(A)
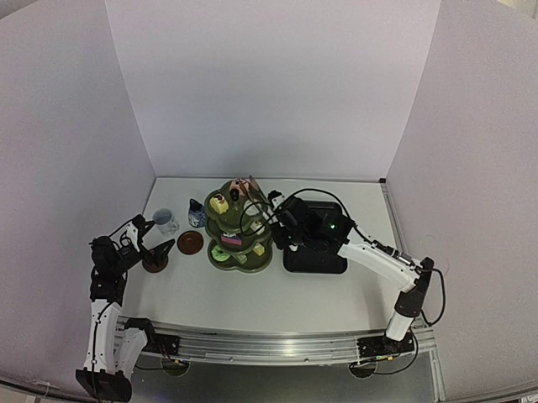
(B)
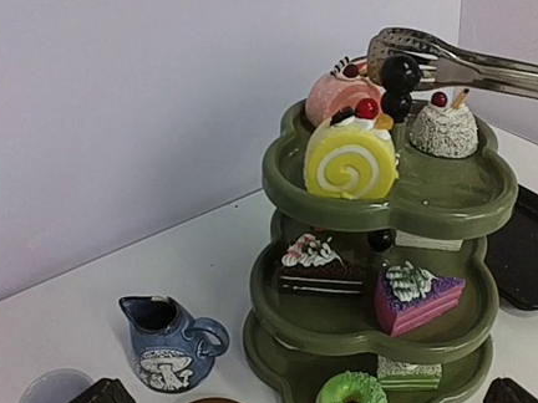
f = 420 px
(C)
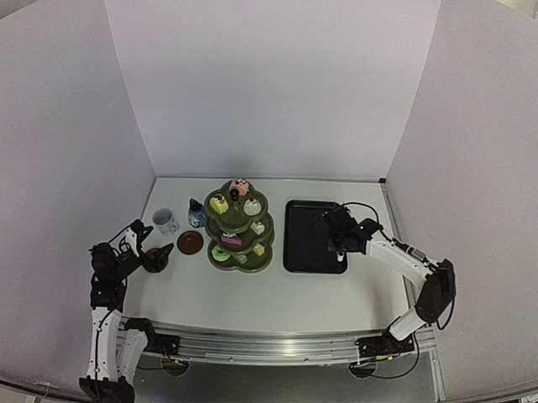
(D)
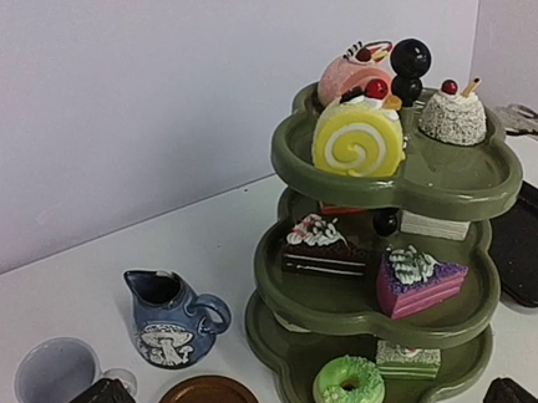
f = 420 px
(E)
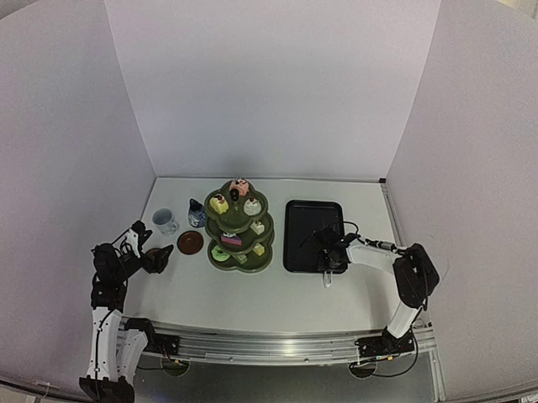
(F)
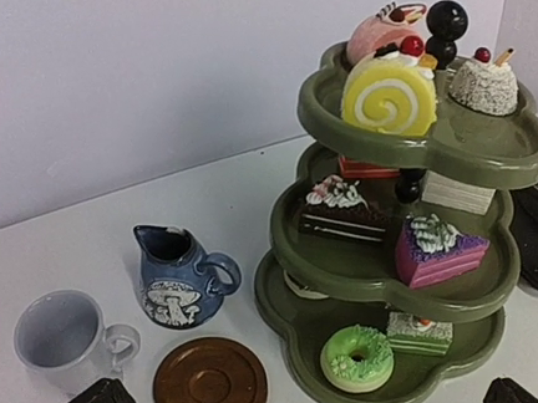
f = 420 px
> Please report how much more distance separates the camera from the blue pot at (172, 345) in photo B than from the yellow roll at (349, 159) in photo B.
0.151 m
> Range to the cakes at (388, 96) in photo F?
0.240 m
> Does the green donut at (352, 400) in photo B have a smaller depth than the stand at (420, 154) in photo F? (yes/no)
no
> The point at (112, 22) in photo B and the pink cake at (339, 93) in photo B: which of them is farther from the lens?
the point at (112, 22) in photo B
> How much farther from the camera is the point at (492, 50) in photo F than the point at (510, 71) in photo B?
0.620 m
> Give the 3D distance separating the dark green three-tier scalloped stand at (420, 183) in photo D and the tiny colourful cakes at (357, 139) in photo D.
0.049 m
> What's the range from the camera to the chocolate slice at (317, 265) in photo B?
0.338 m
